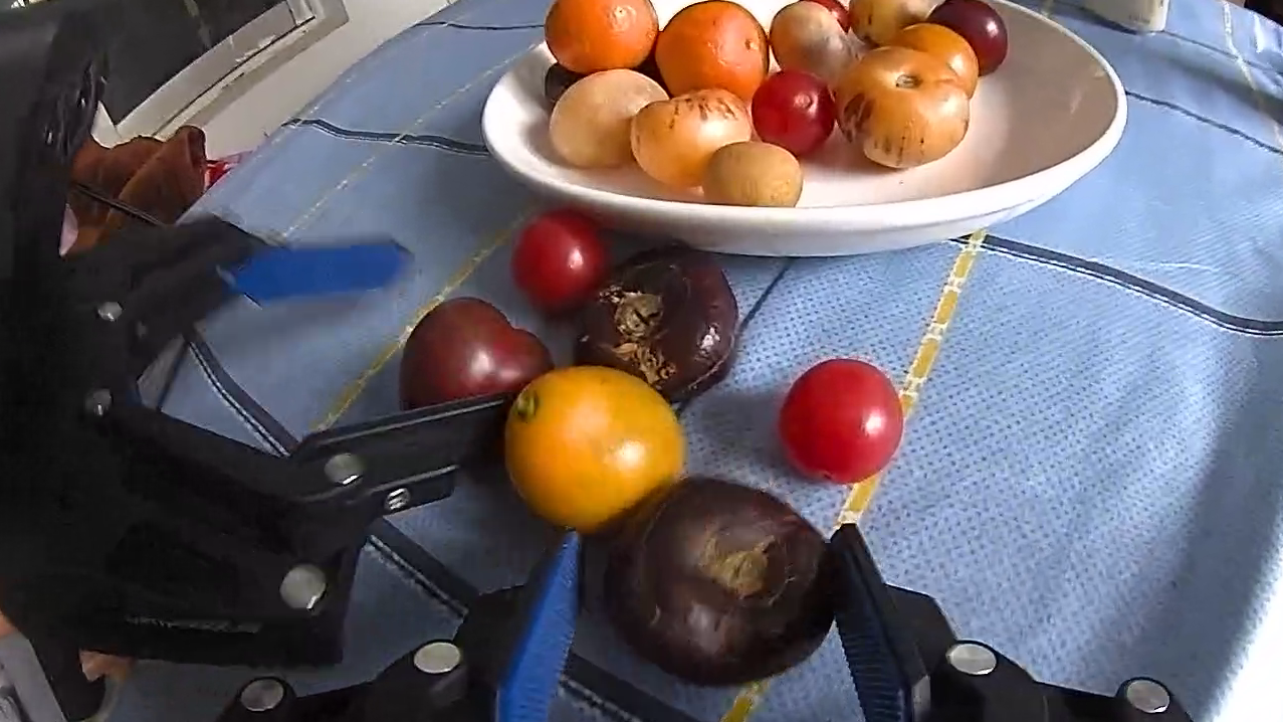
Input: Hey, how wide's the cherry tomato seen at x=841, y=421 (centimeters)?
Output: 2.6 centimeters.
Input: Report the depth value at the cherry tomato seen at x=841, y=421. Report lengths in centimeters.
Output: 12.6 centimeters.
